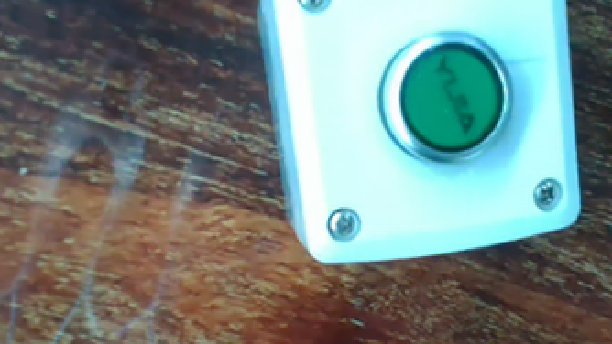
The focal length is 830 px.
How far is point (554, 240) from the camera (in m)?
0.286
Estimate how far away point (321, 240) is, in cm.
19.4
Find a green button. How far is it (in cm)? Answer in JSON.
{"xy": [451, 86], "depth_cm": 18.4}
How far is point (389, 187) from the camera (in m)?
0.195
